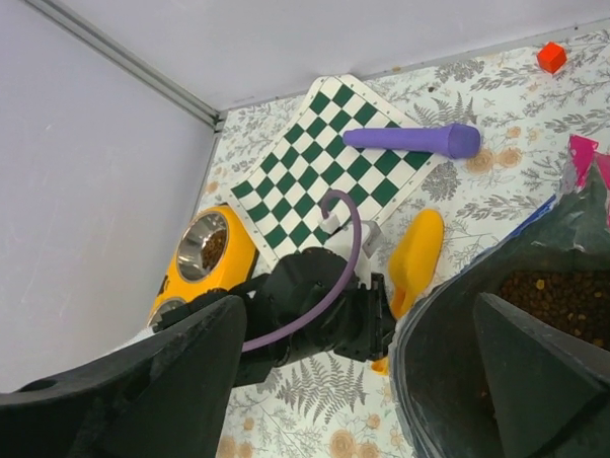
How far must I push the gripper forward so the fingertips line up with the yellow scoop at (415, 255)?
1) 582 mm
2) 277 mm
2
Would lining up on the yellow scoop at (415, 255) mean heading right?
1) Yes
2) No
1
